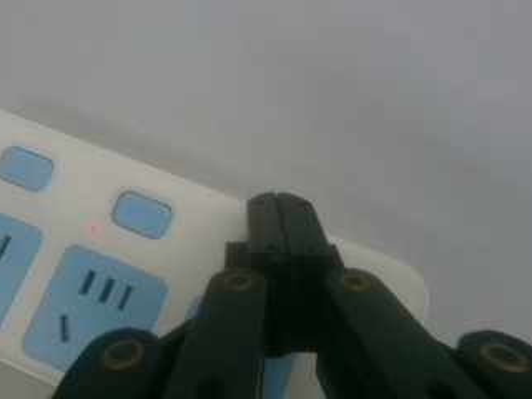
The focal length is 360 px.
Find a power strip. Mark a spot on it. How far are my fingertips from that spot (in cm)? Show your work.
Where the fingertips would meet: pixel (272, 220), depth ≈ 11.2 cm
Power strip: pixel (59, 241), depth ≈ 11.1 cm
Ahead = object depth - fingertip depth = 11.1 - 11.2 = -0.1 cm
Right of the fingertips ≈ -6.6 cm
Down from the fingertips ≈ 0.7 cm
Distance = sqrt(ahead^2 + right^2 + down^2) = sqrt((-0.1)^2 + (-6.6)^2 + 0.7^2) = 6.6 cm
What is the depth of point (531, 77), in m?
0.154
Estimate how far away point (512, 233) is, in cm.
14.1
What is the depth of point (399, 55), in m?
0.156
